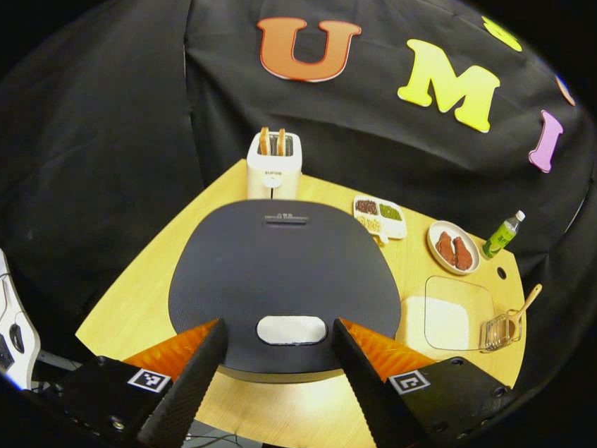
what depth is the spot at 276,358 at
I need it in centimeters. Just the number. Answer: 12.5
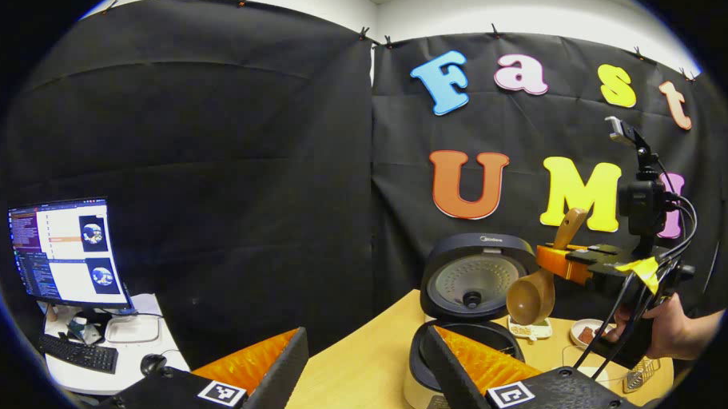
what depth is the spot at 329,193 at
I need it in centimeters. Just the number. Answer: 97.7
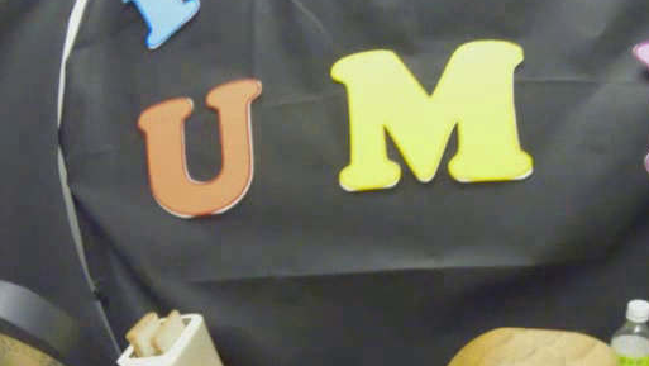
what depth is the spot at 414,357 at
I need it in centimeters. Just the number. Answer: 71.7
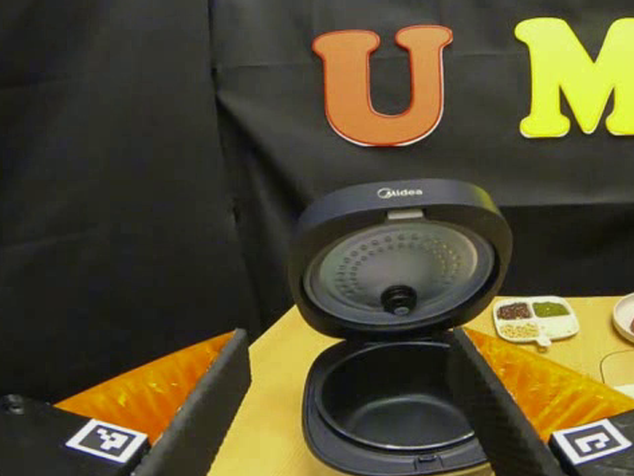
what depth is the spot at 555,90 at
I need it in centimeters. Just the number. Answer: 70.8
